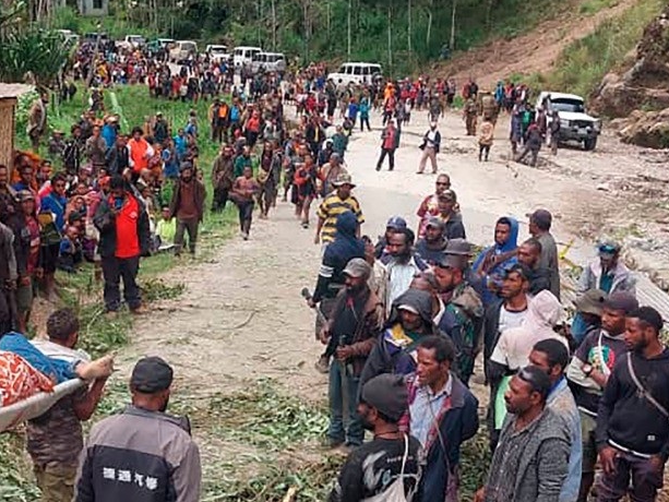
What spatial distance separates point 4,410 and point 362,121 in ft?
95.0

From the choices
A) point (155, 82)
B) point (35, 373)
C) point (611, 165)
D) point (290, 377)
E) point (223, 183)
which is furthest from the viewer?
point (155, 82)

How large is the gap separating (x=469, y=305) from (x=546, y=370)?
2.30m

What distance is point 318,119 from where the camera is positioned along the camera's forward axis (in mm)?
24799

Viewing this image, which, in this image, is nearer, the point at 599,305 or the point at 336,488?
the point at 336,488

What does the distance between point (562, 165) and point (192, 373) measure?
63.4ft

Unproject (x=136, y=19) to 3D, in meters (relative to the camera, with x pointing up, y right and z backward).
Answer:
(16.24, -13.82, -64.79)

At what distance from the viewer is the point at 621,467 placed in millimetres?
5819

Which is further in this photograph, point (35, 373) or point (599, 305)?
point (599, 305)

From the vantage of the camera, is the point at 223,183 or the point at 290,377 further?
the point at 223,183

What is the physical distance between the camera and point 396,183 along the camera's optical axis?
2242 centimetres

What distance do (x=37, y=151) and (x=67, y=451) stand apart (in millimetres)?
17864

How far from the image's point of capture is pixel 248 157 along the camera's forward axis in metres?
20.0

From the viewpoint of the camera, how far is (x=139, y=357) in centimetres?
907

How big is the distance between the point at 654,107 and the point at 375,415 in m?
30.0

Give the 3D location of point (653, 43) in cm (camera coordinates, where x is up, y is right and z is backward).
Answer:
(687, 1048, -3249)

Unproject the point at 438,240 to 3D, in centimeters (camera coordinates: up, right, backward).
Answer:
(9, 93, -862)

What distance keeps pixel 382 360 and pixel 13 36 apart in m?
16.4

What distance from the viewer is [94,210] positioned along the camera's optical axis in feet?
35.1

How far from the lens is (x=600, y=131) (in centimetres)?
3229

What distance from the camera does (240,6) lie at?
58.6 meters

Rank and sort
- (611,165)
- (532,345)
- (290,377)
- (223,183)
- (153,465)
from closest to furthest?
(153,465), (532,345), (290,377), (223,183), (611,165)

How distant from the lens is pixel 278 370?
9209 mm
